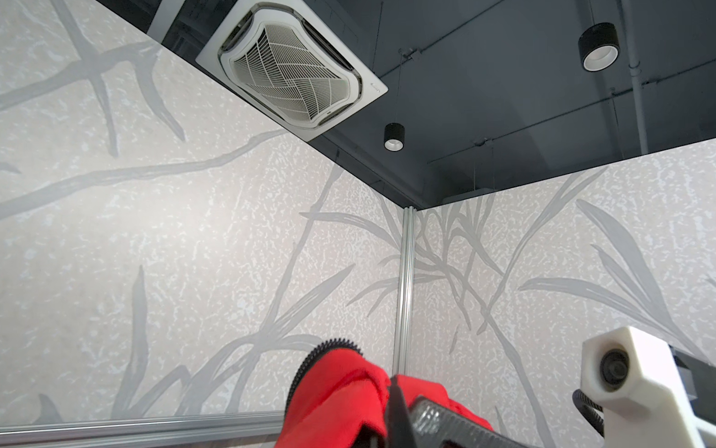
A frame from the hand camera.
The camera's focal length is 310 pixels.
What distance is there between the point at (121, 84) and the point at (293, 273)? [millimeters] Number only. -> 421
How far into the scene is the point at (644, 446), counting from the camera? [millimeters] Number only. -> 120
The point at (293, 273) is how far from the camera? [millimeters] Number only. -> 692
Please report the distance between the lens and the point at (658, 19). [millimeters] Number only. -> 2130
